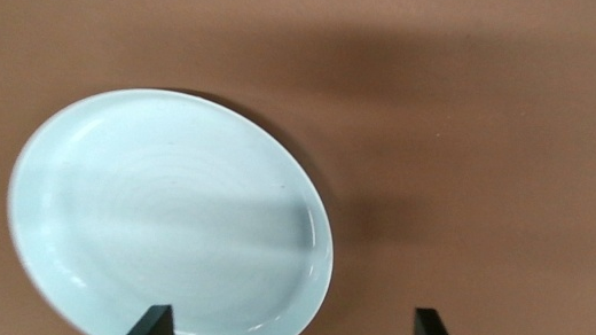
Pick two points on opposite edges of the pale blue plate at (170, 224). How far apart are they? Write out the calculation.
True span ≈ 19.1 cm
Edge pixels: (11, 179), (330, 275)
Apparent span = √((330 - 11)² + (275 - 179)²) = 333 px
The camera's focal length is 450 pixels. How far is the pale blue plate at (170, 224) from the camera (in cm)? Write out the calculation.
Depth = focal length · true span / apparent span = 450 · 19.1 / 333 = 25.8 cm
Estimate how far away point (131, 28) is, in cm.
23.1
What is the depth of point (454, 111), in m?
0.235
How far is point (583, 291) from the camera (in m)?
0.270
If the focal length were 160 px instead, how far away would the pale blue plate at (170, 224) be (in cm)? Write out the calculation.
Depth = focal length · true span / apparent span = 160 · 19.1 / 333 = 9.2 cm
